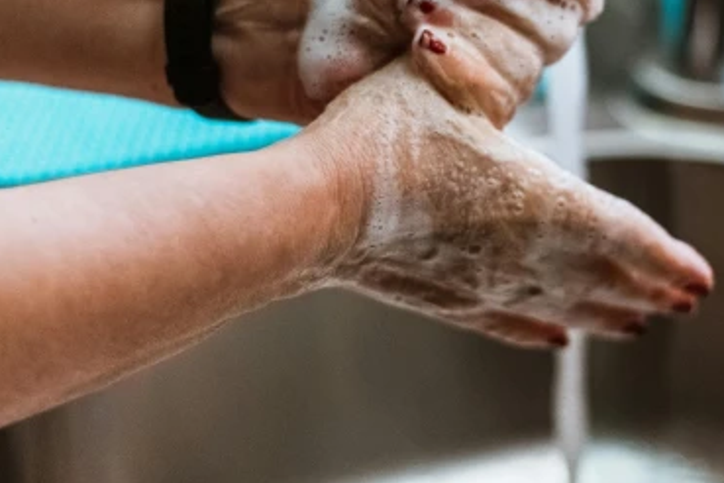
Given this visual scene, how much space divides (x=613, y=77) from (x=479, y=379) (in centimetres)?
21

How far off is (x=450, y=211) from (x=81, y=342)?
0.18 metres

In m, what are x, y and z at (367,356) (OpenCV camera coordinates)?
(0.00, 0.07, 1.01)

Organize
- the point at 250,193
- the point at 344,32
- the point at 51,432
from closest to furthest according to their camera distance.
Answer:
the point at 250,193, the point at 344,32, the point at 51,432

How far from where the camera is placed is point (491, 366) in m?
1.03

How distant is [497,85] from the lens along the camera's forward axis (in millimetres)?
721

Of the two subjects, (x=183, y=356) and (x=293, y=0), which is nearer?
(x=293, y=0)

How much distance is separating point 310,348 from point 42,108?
0.22m

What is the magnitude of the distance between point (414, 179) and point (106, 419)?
34 centimetres

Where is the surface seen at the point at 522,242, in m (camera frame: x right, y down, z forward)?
(0.07, 0.00, 0.71)

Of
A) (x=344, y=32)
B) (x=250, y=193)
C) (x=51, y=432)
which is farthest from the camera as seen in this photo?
(x=51, y=432)

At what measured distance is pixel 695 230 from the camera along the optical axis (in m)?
1.01

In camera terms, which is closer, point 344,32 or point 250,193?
point 250,193

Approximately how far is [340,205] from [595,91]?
0.45m

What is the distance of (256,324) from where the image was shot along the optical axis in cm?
99

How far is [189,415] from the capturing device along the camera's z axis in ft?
3.23

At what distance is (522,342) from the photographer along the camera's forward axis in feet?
2.61

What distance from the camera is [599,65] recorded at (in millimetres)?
1101

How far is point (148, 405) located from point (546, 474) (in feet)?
0.77

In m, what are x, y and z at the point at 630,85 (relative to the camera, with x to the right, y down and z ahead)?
(0.16, -0.10, 1.06)

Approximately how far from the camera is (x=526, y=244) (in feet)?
2.35

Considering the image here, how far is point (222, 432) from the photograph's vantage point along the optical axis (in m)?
1.00

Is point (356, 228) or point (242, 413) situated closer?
point (356, 228)
